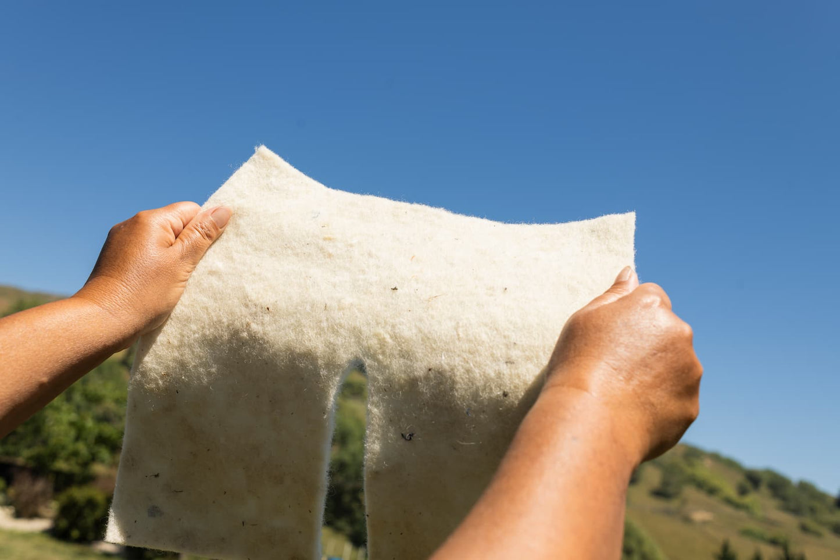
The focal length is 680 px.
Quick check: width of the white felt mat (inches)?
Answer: 13.0
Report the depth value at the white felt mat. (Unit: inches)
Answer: 20.1
